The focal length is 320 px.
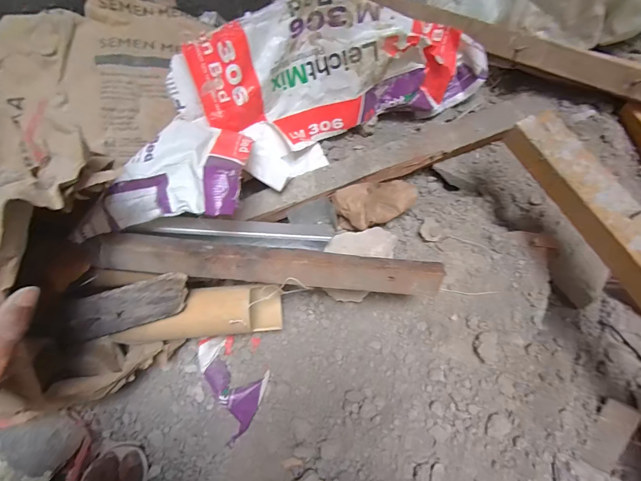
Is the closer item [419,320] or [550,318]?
[419,320]

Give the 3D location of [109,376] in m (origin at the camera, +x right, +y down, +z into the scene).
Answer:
(-0.269, 0.173, 0.389)

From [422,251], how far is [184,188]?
0.37 metres

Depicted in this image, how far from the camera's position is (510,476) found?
44.6cm

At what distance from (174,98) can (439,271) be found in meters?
0.45

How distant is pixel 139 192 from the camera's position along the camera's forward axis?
411mm

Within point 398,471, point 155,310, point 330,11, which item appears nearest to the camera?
point 155,310

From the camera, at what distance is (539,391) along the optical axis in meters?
0.50

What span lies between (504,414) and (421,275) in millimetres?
264

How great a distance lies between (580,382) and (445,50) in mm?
604

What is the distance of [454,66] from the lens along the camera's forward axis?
621 mm

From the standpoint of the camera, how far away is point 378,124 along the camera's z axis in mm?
647

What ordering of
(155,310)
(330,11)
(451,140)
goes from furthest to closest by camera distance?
1. (451,140)
2. (330,11)
3. (155,310)

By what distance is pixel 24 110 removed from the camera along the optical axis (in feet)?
1.53

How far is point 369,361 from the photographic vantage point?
1.577 ft

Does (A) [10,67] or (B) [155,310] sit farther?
(A) [10,67]

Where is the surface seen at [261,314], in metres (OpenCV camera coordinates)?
(-0.090, 0.111, 0.474)

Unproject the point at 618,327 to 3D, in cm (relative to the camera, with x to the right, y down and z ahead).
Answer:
(47.0, 13.8, 53.8)

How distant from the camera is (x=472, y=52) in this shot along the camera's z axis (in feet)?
1.97

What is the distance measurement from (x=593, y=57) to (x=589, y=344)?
1.543ft

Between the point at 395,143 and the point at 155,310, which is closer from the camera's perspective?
the point at 155,310

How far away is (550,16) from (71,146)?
0.82 m

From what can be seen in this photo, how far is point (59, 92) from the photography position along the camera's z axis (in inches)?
17.98
